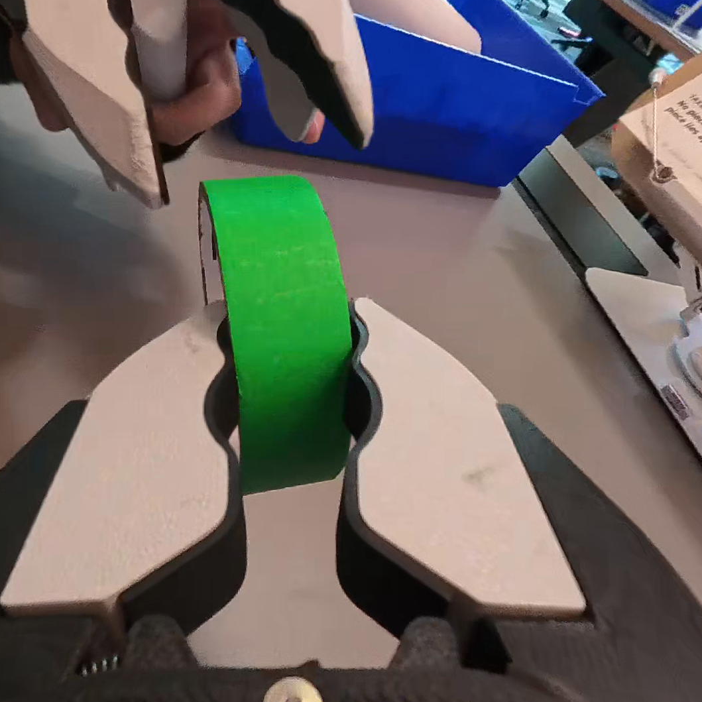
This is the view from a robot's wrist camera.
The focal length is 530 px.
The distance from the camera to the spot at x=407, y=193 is 425 mm.
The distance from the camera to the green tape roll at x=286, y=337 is 108 mm.
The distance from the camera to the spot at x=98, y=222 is 259 mm.
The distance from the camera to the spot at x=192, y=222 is 292 mm.
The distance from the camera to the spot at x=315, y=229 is 114 mm.
